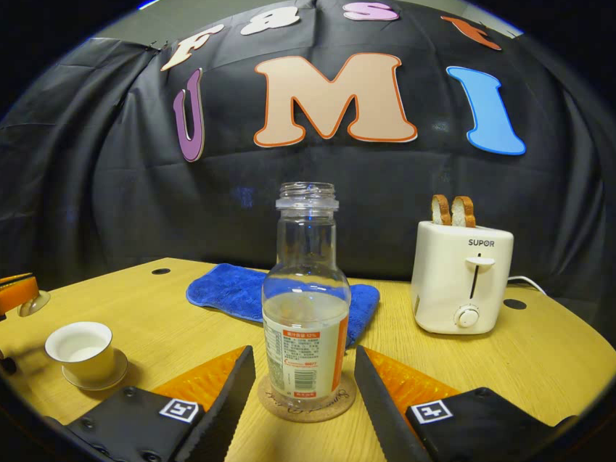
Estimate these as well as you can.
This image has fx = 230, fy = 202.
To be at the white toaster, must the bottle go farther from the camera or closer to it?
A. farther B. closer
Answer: A. farther
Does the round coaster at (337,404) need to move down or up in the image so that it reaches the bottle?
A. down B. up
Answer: B. up
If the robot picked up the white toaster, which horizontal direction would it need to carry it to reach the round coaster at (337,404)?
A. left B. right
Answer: A. left
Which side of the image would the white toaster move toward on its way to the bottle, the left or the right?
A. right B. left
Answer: B. left
